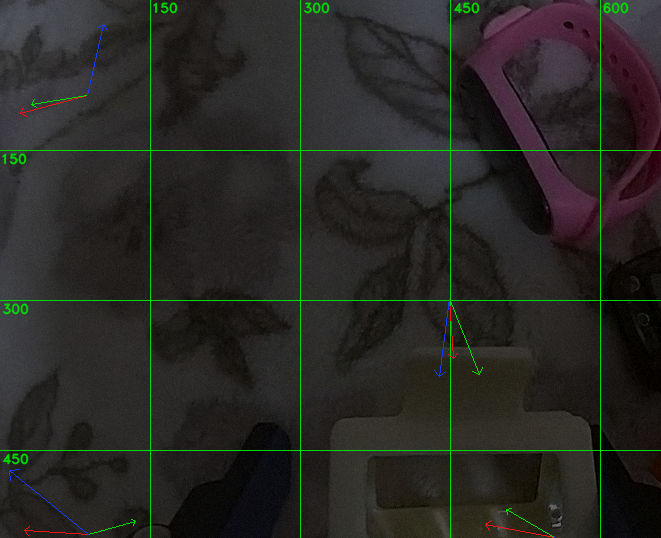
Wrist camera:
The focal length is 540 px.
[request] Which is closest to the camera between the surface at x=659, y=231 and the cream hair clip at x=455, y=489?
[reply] The cream hair clip at x=455, y=489
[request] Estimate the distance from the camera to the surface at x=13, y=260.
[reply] 14.5 cm
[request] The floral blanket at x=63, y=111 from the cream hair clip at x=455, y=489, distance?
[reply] 15.5 cm
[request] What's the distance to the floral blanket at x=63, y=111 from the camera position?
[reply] 15.3 cm
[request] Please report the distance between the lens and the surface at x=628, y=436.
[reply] 10.8 cm
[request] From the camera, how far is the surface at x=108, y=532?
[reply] 12.4 cm
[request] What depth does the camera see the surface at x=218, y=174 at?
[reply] 13.8 cm
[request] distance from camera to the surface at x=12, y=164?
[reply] 15.3 cm
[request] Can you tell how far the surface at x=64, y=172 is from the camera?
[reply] 14.8 cm
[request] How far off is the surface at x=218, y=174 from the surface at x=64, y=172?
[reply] 5.3 cm
